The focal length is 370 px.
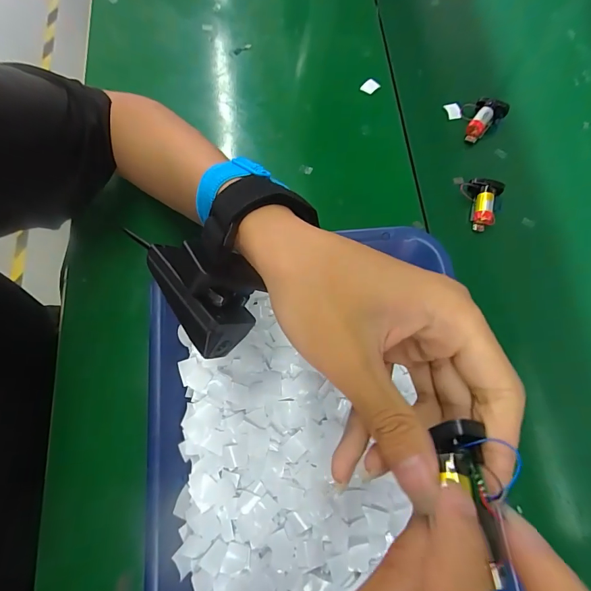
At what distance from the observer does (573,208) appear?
37.6 cm

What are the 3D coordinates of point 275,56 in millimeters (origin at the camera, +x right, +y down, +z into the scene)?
(-23, -276, 433)

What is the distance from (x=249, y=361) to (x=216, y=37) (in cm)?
37.0

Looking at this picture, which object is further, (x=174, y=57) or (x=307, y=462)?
(x=174, y=57)

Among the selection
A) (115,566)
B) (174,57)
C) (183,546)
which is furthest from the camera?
(174,57)

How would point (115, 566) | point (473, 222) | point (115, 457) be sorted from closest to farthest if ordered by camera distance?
point (115, 566)
point (115, 457)
point (473, 222)

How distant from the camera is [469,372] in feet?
0.483

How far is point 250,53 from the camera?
1.421 ft

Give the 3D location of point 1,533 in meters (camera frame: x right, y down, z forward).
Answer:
(-0.264, 0.213, 0.336)

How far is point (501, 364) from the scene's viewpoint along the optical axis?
143 millimetres

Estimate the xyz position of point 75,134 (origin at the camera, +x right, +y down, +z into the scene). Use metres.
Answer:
(-0.151, -0.111, 0.258)

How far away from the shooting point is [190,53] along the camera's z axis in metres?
0.421

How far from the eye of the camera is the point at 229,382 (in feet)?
0.979

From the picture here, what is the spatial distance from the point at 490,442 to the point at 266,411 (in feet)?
0.614

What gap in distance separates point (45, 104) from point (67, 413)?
0.244 m

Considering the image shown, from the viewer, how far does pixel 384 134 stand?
0.398 meters

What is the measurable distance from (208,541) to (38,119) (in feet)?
0.993

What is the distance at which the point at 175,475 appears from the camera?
0.278m

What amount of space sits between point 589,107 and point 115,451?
1.988ft

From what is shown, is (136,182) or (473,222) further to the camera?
(473,222)

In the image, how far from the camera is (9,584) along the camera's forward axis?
0.318 metres

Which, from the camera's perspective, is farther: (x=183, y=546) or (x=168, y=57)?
(x=168, y=57)
